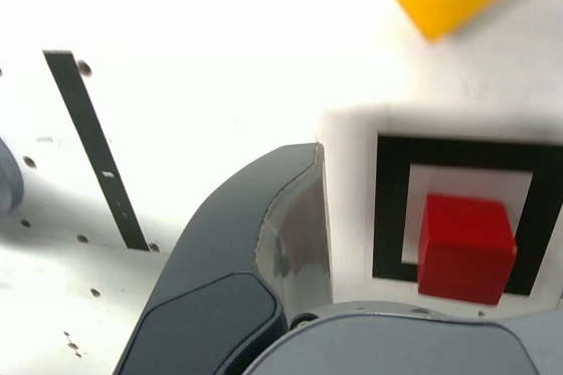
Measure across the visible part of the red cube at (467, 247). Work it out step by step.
Physical size ≈ 5.5 cm
Opposite edges: (460, 300), (474, 197)
Apparent size = sqrt((474 - 460)^2 + (300 - 197)^2) = 104 px
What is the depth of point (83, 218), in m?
0.295
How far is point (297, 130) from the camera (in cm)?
21.4
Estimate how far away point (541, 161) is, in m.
0.194
